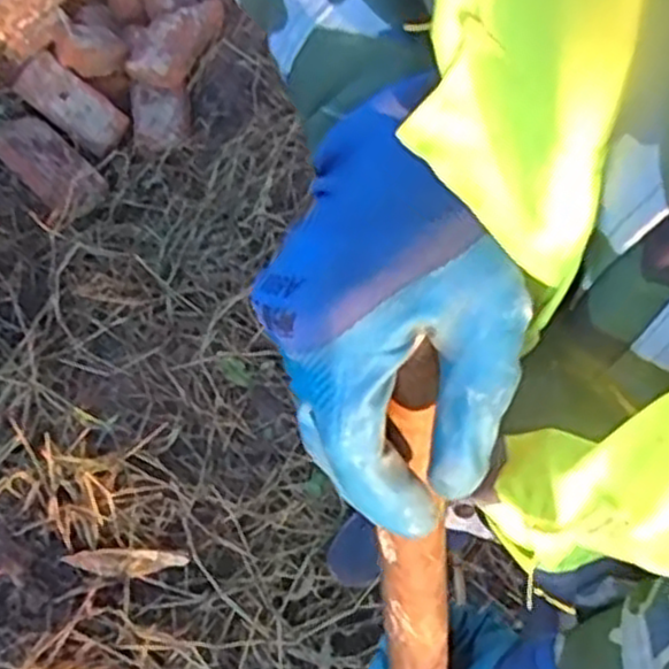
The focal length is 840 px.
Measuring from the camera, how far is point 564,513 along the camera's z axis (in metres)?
0.293

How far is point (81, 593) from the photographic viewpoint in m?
1.212

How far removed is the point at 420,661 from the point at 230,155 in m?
1.342

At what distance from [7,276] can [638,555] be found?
1.445 metres

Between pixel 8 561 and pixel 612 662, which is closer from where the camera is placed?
pixel 612 662

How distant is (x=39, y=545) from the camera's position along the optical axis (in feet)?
4.105

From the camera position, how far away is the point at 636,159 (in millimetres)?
232

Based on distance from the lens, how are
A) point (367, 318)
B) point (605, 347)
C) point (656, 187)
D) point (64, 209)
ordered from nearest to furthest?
point (656, 187) < point (367, 318) < point (605, 347) < point (64, 209)

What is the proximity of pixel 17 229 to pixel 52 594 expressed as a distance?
746 mm

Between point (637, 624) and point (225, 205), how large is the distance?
1305mm

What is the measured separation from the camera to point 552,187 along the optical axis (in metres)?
0.254

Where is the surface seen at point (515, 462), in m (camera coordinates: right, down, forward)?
(0.069, 0.050, 0.327)

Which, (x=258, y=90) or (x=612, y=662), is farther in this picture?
(x=258, y=90)

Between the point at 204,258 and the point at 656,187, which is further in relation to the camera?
the point at 204,258

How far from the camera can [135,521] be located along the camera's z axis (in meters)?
1.259

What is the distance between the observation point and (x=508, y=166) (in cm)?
27.3

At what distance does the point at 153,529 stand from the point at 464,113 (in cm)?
109.8

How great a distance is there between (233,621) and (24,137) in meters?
1.080

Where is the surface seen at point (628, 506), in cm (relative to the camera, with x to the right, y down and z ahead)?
(9.3, 5.5, 27.1)

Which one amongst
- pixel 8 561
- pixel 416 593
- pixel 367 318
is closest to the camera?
pixel 367 318

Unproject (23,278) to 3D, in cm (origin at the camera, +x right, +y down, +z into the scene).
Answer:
(-57.7, -10.4, 152.1)

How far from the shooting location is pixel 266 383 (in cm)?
137.5

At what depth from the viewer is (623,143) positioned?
9.33 inches
